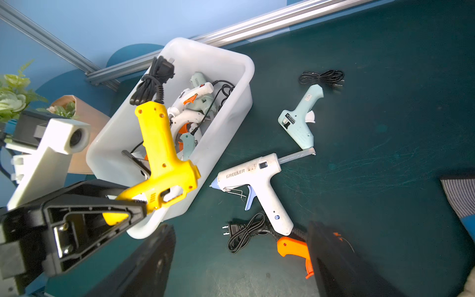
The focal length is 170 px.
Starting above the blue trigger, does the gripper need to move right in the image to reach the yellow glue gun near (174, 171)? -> No.
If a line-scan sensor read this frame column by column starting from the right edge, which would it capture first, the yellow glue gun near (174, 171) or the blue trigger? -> The blue trigger.
